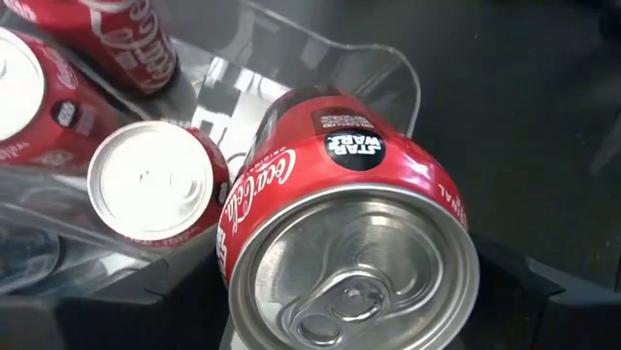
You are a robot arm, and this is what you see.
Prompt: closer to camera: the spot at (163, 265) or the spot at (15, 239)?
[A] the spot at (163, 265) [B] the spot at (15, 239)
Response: A

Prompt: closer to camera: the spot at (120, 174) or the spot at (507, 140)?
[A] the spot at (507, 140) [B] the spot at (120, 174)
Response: B

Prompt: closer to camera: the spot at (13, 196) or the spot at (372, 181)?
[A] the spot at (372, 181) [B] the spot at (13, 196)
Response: A

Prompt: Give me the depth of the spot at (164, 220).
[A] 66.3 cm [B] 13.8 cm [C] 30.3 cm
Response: B

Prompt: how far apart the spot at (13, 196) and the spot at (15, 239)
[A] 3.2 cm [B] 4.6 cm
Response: A

